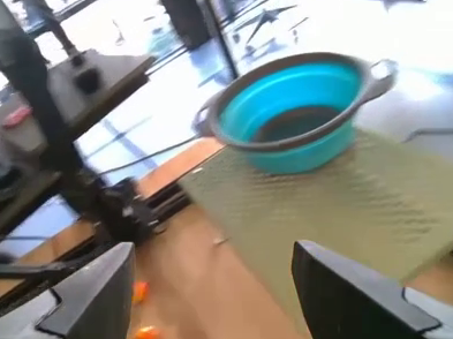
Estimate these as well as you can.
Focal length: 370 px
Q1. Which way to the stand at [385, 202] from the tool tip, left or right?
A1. Looks like right.

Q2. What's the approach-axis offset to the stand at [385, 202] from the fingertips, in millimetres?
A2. 262 millimetres ahead.

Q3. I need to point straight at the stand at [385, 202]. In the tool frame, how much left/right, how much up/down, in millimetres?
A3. Move 199 millimetres to the right and 93 millimetres down.

